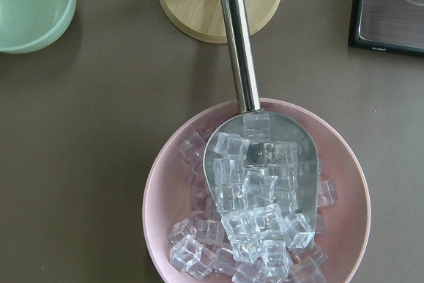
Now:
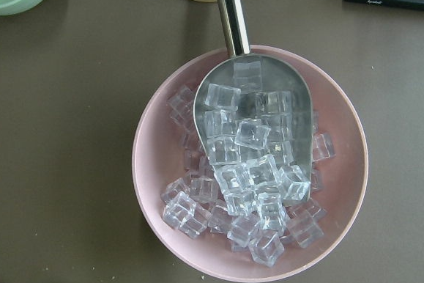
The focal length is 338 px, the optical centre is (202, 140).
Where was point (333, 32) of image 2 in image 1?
[338, 76]
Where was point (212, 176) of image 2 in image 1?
[218, 219]
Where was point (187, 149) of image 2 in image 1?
[193, 189]
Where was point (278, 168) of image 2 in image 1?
[283, 217]
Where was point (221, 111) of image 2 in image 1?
[230, 160]
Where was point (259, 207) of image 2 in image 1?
[264, 256]
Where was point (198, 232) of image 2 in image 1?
[203, 274]
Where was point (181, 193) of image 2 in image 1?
[188, 236]
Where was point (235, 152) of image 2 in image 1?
[242, 200]
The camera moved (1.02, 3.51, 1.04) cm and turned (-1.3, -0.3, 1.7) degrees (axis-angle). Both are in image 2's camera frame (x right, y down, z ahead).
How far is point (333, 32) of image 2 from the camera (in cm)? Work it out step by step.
Same point in image 1: (338, 76)
Lens distortion: small
Corrected for the turn = (338, 76) rotated by (1.3, 0.3, -1.7) degrees = (339, 64)
Shift in y = 64 - 32 = 32 px
Pixels from centre = 64 - 140 = -76 px
Depth = (focal length × move down - pixels from centre × move ahead) / shift = (338 × 3.51 - (-76) × 1.04) / 32 = (1186.38 - (-79.04)) / 32 = 1265.42 / 32 = 39.5 cm
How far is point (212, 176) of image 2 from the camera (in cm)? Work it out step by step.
Same point in image 1: (218, 219)
Lens distortion: small
Corrected for the turn = (218, 219) rotated by (1.3, 0.3, -1.7) degrees = (222, 210)
Shift in y = 210 - 176 = 34 px
Pixels from centre = 210 - 140 = 70 px
Depth = (focal length × move down - pixels from centre × move ahead) / shift = (338 × 3.51 - 70 × 1.04) / 34 = (1186.38 - 72.8) / 34 = 1113.58 / 34 = 32.8 cm
